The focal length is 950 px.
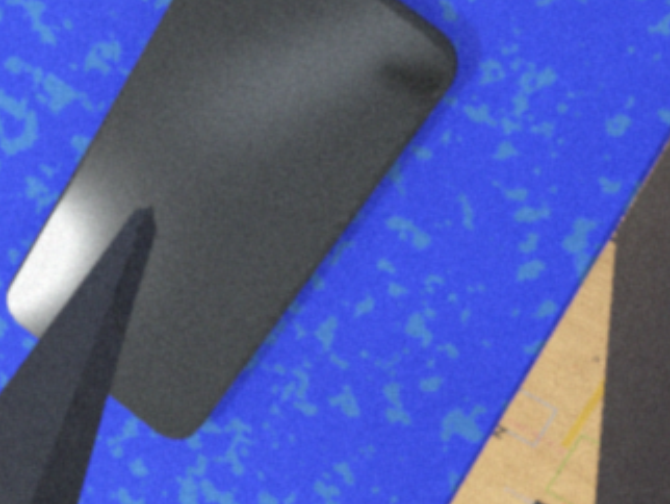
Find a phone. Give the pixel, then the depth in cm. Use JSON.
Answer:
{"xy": [238, 155], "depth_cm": 25.4}

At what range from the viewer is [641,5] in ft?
0.712

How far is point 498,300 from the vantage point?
255 millimetres

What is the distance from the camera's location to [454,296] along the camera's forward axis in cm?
25.8

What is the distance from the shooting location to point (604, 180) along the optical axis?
23.5 cm

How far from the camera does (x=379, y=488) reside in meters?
0.287

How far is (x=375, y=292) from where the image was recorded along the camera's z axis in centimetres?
26.5

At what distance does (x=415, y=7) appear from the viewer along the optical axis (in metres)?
0.234

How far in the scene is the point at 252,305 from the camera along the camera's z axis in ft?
0.881
